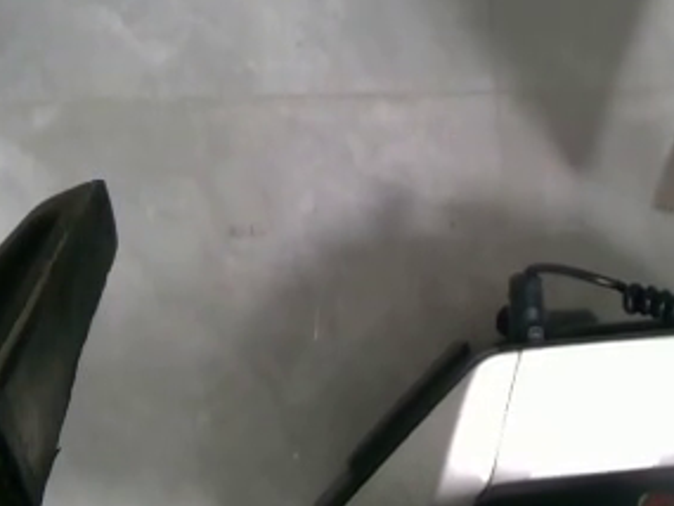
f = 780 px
> distance camera the point at (x=495, y=381)
Tell me briefly.
The z-distance from the camera to the point at (x=495, y=381) is 509 mm.
> Tell me how far it is between the point at (x=450, y=318) and the point at (x=228, y=384). Tell me briefly.
The straight-line distance between the point at (x=450, y=318) and the point at (x=228, y=384) is 223 mm.
> Compute the depth of the point at (x=450, y=318) in camera coordinates. Tell me briefly.
The point at (x=450, y=318) lies at roughly 753 mm from the camera.
> Tell me the distance from the viewpoint to the point at (x=57, y=121). Tell me briefly.
Along the camera's viewing axis, the point at (x=57, y=121) is 732 mm out.
> Where along the depth axis is the point at (x=436, y=230), counting from the camera? Tell me briefly.
The point at (x=436, y=230) appears at a camera distance of 752 mm.
> For this image, is the point at (x=223, y=457) less than 350 mm away from the camera? Reply YES or NO.
NO
> How far away does the point at (x=228, y=384) sit from the point where this was shot? Tell me briefly.
In camera coordinates, the point at (x=228, y=384) has a depth of 743 mm.
